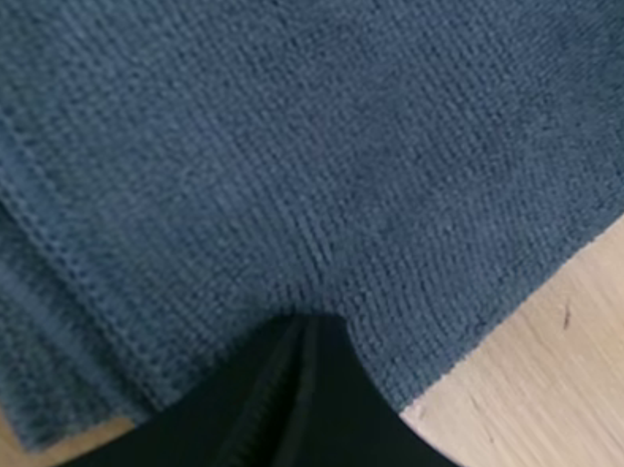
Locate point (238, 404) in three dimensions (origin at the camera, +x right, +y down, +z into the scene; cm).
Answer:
(-0.9, 2.2, 8.3)

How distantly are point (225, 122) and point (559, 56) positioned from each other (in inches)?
3.30

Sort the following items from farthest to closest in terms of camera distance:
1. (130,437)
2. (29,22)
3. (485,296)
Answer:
(485,296), (29,22), (130,437)

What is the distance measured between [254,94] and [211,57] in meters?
0.010

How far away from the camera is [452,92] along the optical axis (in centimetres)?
13.3

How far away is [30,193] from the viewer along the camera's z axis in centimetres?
10.3

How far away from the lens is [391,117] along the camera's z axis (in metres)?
0.129

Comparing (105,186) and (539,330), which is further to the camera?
(539,330)

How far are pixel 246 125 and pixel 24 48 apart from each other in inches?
1.51

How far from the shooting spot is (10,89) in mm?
102

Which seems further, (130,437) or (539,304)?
(539,304)

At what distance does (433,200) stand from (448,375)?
1.64 inches

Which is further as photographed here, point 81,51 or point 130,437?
point 81,51

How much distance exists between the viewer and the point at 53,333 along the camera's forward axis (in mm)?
107

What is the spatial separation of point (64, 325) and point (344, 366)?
47 mm

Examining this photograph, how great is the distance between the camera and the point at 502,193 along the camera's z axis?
0.138 metres

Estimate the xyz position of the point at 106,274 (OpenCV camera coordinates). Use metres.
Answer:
(-0.034, 0.007, 0.108)

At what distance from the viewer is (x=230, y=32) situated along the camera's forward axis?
0.116 meters

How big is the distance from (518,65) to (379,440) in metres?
0.101

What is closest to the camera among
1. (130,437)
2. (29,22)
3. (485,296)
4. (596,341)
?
(130,437)

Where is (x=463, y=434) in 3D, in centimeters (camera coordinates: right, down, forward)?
(3.5, 4.6, 14.3)

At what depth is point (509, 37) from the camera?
13.7 cm

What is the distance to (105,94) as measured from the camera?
0.351ft
